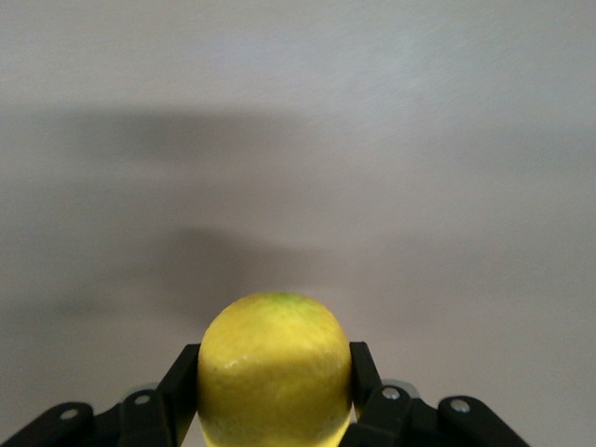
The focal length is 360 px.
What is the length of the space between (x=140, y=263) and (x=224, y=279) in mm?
60

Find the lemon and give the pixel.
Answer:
(274,368)

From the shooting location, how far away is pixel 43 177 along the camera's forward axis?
0.231 metres

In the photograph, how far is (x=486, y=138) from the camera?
0.776ft

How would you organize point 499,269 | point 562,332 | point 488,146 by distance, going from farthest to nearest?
point 562,332
point 499,269
point 488,146

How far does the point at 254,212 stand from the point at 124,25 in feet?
0.438

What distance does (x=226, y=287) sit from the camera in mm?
262

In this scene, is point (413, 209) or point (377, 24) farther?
point (413, 209)

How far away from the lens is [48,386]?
0.285 meters

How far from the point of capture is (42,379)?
0.927 feet

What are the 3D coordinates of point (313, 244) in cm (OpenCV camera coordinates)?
(0.9, 1.4, 25.5)

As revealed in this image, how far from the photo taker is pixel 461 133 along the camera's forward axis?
0.770 ft

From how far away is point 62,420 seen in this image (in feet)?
0.327

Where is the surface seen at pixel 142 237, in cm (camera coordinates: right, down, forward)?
(-10.9, 0.9, 24.8)

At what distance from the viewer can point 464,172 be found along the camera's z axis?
0.798 ft

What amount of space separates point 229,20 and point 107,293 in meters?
0.200

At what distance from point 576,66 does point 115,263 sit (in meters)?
0.328
